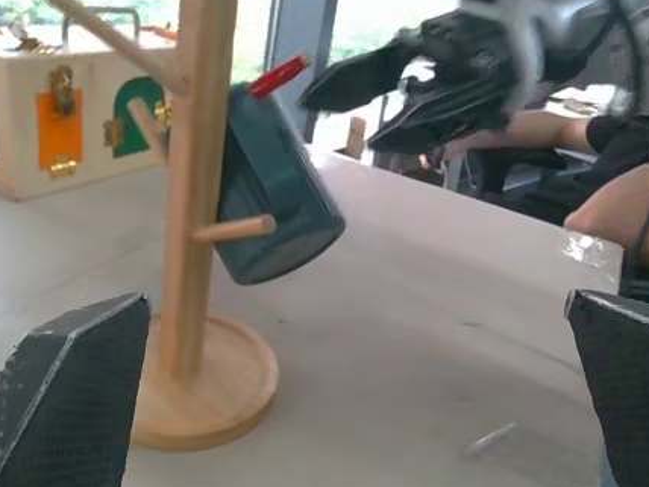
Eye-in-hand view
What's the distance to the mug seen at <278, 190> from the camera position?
Around 0.296 meters.
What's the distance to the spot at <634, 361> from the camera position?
Around 0.083 meters.
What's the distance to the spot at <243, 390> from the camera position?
Around 0.347 meters.
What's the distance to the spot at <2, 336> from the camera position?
Around 0.359 meters.
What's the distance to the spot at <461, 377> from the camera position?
Around 0.415 meters.
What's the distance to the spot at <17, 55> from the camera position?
Around 0.463 meters.
